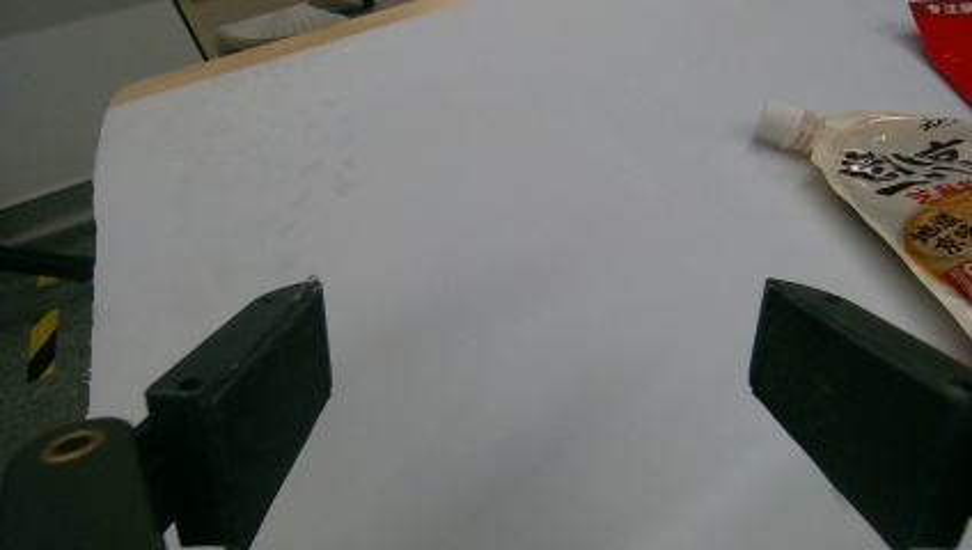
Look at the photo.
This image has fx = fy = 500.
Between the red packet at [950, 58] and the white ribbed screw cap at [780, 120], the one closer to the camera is the white ribbed screw cap.
